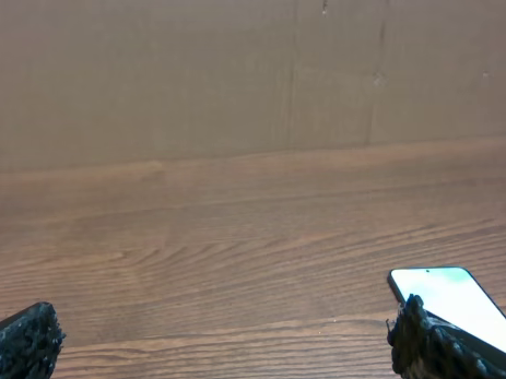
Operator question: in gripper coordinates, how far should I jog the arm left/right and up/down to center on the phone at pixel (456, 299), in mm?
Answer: right 195 millimetres / down 143 millimetres
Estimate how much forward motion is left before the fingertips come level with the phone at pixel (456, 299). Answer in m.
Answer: 0.166 metres
